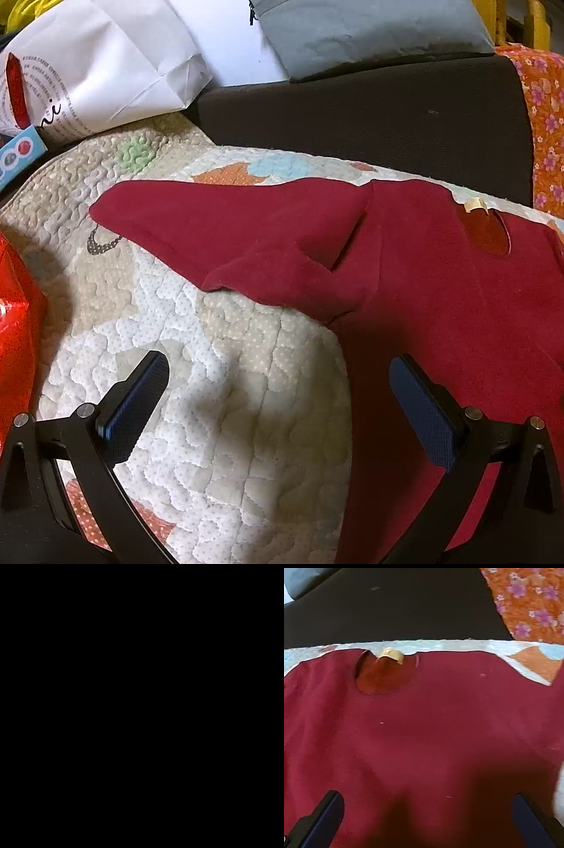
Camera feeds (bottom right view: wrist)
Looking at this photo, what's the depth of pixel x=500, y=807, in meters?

Pixel x=500, y=807 sits about 0.166 meters away.

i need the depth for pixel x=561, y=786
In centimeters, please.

Around 17.9 centimeters.

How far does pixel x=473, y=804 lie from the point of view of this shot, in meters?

Close to 0.171 meters.

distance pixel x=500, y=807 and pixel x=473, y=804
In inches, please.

That's roughly 0.9 inches.

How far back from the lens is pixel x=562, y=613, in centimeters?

33.2 centimeters.

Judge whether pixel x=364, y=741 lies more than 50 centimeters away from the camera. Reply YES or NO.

NO

